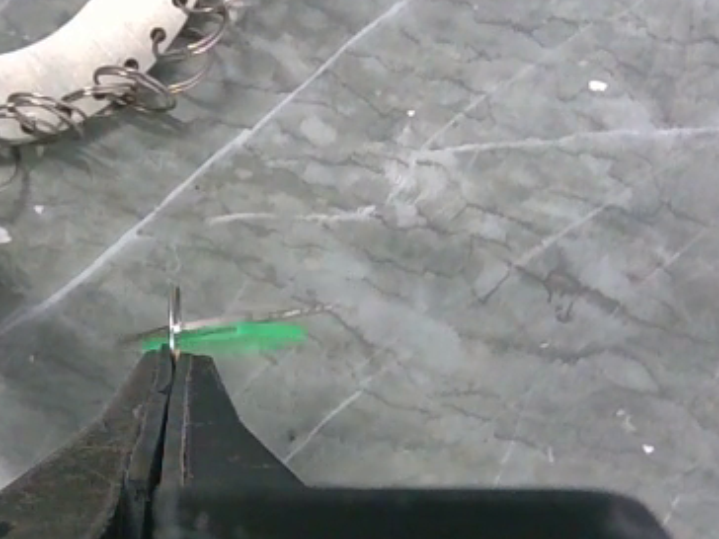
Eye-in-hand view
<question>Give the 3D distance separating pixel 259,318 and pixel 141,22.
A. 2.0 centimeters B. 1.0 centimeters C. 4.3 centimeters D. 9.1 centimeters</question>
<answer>D</answer>
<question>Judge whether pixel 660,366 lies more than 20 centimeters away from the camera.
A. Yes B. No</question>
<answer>A</answer>
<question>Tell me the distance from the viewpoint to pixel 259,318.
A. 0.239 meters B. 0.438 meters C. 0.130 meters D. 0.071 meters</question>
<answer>A</answer>
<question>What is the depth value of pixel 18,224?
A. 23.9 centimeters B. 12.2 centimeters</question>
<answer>A</answer>
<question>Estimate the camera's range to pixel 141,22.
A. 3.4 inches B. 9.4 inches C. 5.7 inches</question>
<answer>B</answer>
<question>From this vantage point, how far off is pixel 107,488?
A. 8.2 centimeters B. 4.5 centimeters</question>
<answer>A</answer>
